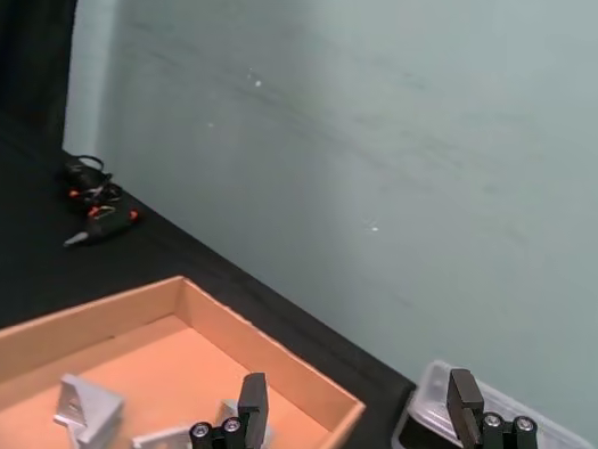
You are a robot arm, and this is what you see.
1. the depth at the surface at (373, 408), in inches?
About 15.7 in
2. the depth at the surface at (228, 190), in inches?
About 35.7 in
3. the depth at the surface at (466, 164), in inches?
About 25.7 in
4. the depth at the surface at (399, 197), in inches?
About 28.1 in
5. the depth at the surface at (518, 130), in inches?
About 24.0 in
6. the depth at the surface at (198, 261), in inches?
About 21.0 in
